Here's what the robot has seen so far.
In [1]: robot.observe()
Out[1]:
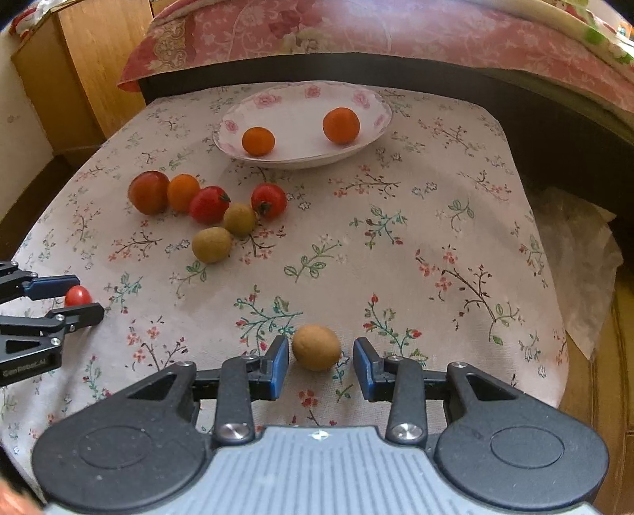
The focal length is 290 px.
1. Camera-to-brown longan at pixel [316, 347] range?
Roughly 135 mm
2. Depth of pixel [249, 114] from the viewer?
Roughly 303 mm
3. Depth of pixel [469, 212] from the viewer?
Roughly 216 mm
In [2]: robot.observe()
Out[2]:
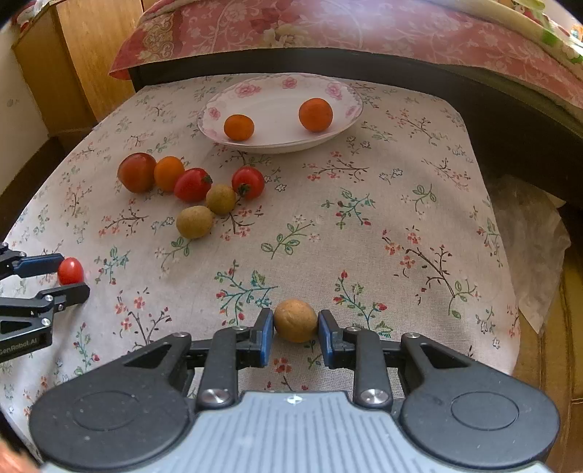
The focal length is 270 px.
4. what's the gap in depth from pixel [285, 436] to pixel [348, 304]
Roughly 130 mm
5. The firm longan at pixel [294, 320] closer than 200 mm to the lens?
Yes
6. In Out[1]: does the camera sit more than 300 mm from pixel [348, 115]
No
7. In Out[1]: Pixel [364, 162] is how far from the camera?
Roughly 263 mm
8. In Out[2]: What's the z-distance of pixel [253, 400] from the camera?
Roughly 56 mm
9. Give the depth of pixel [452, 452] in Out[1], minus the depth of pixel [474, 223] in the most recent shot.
-149 mm
